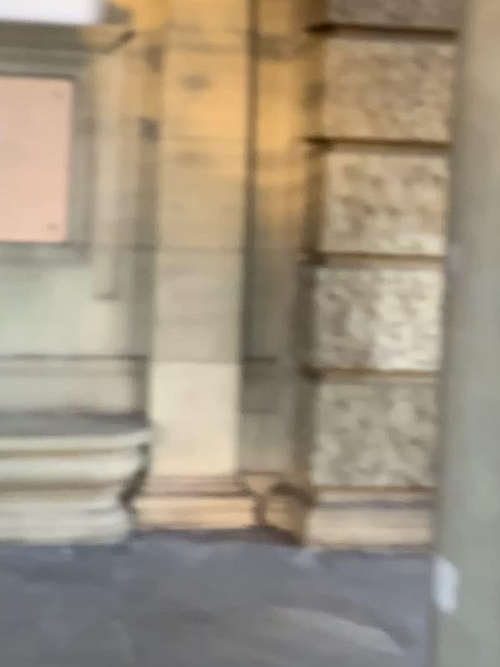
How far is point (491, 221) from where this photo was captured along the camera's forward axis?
2760 mm

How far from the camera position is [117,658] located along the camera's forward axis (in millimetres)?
4640

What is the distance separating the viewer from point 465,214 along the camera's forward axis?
9.20 ft

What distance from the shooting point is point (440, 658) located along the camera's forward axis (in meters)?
2.91

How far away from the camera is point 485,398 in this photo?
2.80 meters

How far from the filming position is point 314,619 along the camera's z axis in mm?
5157
